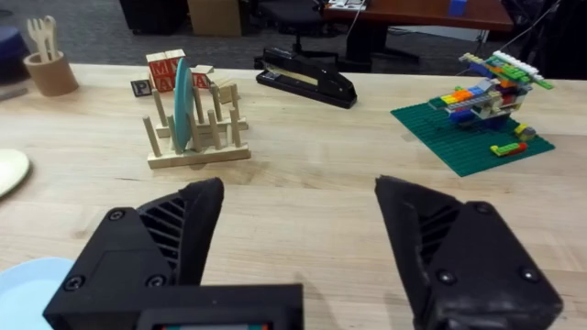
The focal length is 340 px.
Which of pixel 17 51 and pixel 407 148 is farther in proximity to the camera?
pixel 17 51

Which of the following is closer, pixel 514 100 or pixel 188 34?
pixel 514 100

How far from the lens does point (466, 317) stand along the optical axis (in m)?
0.095

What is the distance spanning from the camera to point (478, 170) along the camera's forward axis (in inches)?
16.66

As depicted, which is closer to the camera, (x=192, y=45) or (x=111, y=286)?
(x=111, y=286)

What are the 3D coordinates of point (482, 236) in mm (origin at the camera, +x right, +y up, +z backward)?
(67, -28, -121)

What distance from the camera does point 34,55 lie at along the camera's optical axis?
0.561m

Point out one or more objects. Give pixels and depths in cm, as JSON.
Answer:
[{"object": "darker teal plate", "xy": [182, 105], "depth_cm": 37.8}, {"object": "wooden dish rack", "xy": [197, 155], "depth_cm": 42.7}]

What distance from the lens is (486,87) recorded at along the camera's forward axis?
1.416 feet

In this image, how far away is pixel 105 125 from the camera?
505mm

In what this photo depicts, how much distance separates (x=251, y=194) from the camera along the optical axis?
394 millimetres

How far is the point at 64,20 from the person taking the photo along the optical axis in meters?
3.449

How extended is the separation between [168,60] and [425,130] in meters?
0.418

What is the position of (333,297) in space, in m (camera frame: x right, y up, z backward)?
(0.032, -0.122, -0.298)

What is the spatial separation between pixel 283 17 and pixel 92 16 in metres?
2.727

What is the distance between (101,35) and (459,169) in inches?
141.77

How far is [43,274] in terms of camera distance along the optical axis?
310 millimetres

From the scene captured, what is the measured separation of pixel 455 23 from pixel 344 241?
1164 mm
